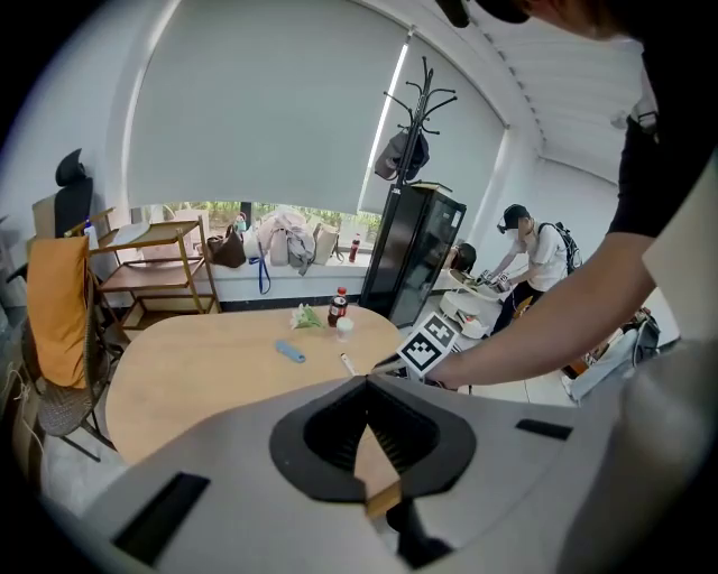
Q: For this image, determine the depth of the surface at column 427, row 305. Report lengths in centimetres. Tell me briefly.
A: The camera is 189.4 centimetres from the surface at column 427, row 305.
Q: For this image, determine the depth of the surface at column 238, row 221. Report lengths in centimetres. Tell me briefly.
A: The camera is 91.9 centimetres from the surface at column 238, row 221.
Q: For this image, determine the depth of the surface at column 461, row 268. Report lengths in centimetres. Tell me briefly.
A: The camera is 196.4 centimetres from the surface at column 461, row 268.
Q: For this image, determine the depth of the surface at column 285, row 324. Report lengths in centimetres. Tell me briefly.
A: The camera is 56.1 centimetres from the surface at column 285, row 324.
Q: For this image, determine the depth of the surface at column 237, row 301. Report lengths in centimetres. Tell me briefly.
A: The camera is 105.4 centimetres from the surface at column 237, row 301.
Q: For this image, determine the depth of the surface at column 390, row 362. Report lengths in centimetres. Tell me briefly.
A: The camera is 33.3 centimetres from the surface at column 390, row 362.
Q: From where this photo was taken, how far away is the surface at column 238, row 233? Report lengths in centimetres. Tell me briefly.
A: That's 88.1 centimetres.
Q: Estimate the true distance between the surface at column 390, row 362 and the surface at column 285, row 324. Report lengths in centimetres. Tell me briefly.
A: I get 40.3 centimetres.
